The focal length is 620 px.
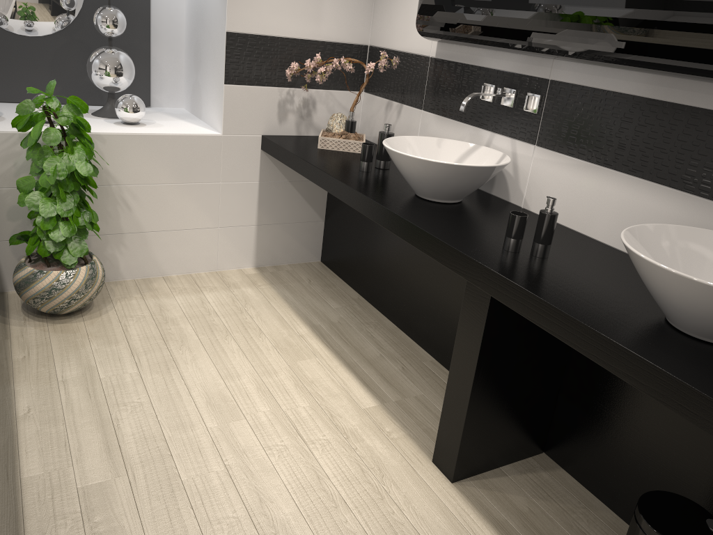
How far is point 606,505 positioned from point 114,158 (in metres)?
2.80

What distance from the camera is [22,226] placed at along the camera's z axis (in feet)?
10.4

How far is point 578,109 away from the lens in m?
2.44

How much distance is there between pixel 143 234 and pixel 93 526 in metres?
1.89

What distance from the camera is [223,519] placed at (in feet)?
6.51

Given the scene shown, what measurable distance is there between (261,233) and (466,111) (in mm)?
1521

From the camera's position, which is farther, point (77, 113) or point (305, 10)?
point (305, 10)

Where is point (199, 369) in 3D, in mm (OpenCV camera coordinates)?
(-706, 550, 2773)

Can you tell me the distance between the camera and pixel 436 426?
258cm

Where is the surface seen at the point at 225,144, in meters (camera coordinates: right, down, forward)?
(-0.75, -0.59, 3.54)

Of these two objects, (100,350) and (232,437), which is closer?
(232,437)

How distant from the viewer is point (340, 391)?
2740 mm

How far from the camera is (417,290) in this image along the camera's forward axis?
10.5ft

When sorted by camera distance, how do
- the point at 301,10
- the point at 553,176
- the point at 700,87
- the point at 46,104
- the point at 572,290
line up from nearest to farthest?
the point at 572,290, the point at 700,87, the point at 553,176, the point at 46,104, the point at 301,10

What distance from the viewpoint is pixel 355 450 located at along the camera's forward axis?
7.80ft

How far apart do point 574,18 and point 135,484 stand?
2.19 m

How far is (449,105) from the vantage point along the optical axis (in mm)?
3136

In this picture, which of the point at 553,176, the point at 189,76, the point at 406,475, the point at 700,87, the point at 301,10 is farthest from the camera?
the point at 189,76

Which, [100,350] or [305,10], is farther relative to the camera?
[305,10]

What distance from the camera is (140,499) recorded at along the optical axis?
2.02 meters

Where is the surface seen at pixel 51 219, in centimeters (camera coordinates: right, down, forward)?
(-142, -13, 287)

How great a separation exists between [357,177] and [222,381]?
112 centimetres

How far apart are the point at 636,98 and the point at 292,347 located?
187 centimetres
